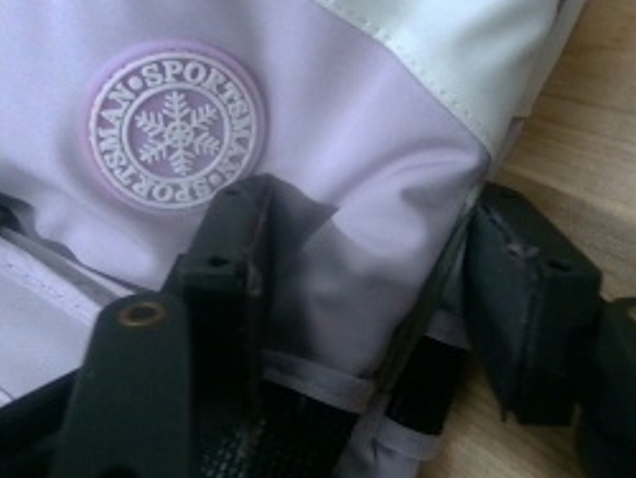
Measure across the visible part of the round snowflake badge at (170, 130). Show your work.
Real span ≈ 3.0 cm
Opposite edges: (100, 169), (247, 88)
Span in pixels = √((247 - 100)² + (169 - 88)²) = 168 px
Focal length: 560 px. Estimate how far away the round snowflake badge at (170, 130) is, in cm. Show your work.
Distance = focal length × real span / span in pixels = 560 × 3.0 / 168 = 10.0 cm
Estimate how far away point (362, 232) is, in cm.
8.8
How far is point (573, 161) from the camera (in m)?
0.109
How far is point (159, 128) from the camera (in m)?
0.095
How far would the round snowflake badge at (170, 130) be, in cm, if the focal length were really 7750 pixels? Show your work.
Distance = focal length × real span / span in pixels = 7750 × 3.0 / 168 = 138.4 cm
